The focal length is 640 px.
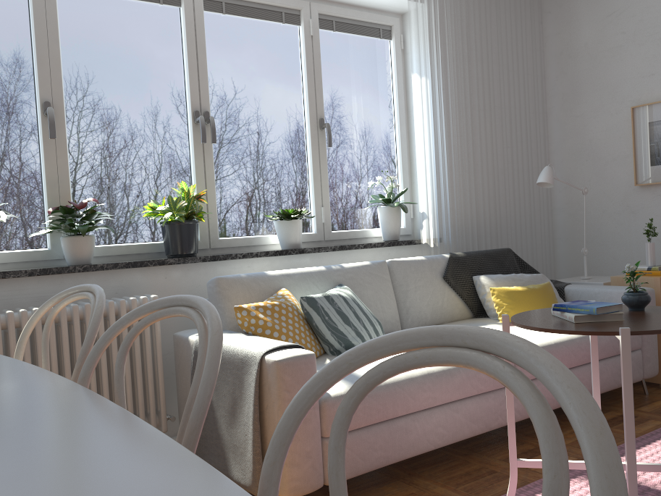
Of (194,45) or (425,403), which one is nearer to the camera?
(425,403)

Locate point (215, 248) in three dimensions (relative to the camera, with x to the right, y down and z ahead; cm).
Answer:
(-63, 0, 352)

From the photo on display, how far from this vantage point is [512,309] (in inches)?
136

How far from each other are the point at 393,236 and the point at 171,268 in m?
1.50

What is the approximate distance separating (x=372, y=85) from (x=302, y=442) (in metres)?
2.68

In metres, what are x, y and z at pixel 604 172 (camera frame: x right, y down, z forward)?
(1.92, -0.53, 4.51)

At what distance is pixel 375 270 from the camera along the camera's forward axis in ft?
11.3

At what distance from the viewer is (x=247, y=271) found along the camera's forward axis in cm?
338

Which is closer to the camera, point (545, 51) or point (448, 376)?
point (448, 376)

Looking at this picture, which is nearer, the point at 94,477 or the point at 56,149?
the point at 94,477

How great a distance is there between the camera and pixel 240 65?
3663 mm

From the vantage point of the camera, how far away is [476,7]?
4.31 meters

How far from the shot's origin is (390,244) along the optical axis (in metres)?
3.91

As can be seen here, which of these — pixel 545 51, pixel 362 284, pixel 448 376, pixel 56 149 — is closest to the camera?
pixel 448 376

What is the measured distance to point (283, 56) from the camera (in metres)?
3.83

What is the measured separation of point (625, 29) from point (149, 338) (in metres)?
3.66

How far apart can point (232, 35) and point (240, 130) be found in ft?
1.76

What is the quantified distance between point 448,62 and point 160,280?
232cm

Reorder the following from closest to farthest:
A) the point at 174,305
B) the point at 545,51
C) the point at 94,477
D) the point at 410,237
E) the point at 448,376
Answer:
the point at 94,477
the point at 174,305
the point at 448,376
the point at 410,237
the point at 545,51

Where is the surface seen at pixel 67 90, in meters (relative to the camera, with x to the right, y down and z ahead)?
(-1.28, -0.77, 3.12)

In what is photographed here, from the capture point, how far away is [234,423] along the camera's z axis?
7.89ft

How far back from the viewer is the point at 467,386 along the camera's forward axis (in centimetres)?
268

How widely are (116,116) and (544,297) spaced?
2460 millimetres
